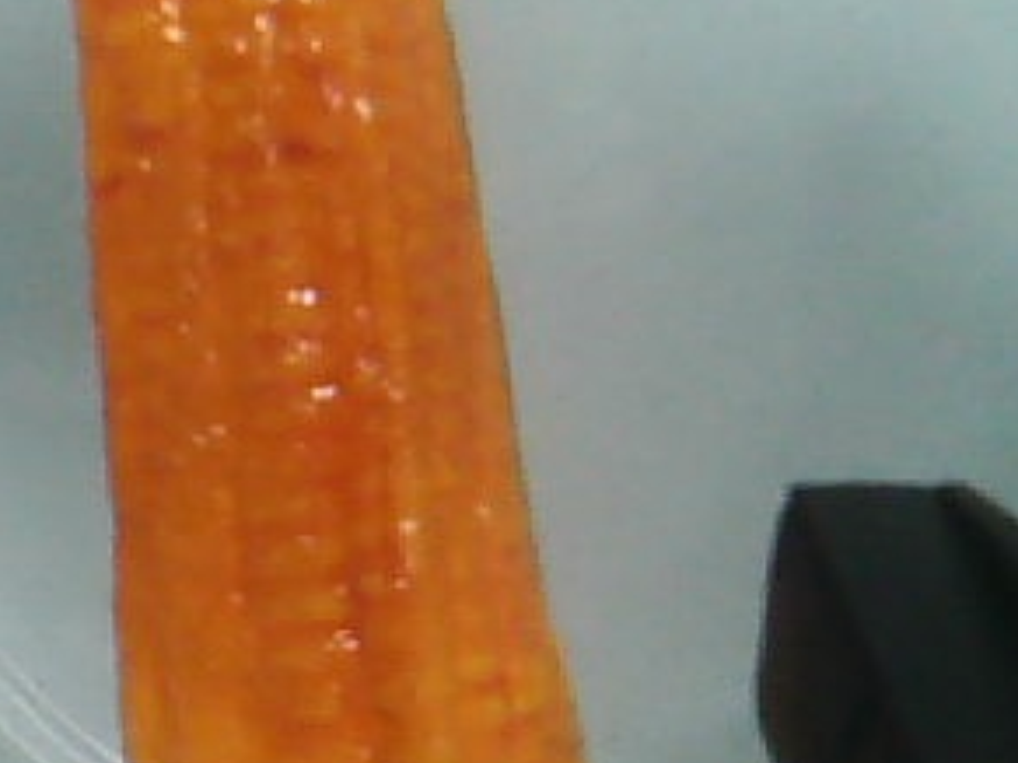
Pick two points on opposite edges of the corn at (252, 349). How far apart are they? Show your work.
Real span: about 3.8 cm
Edges: (101, 376), (494, 308)
Apparent span = sqrt((494 - 101)^2 + (376 - 308)^2) = 399 px
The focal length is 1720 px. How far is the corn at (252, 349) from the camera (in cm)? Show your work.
Distance = focal length * real span / apparent span = 1720 * 3.8 / 399 = 16.4 cm
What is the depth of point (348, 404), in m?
0.156
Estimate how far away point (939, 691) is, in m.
0.084
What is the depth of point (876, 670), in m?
0.087
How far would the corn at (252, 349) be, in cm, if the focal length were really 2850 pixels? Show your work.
Distance = focal length * real span / apparent span = 2850 * 3.8 / 399 = 27.1 cm
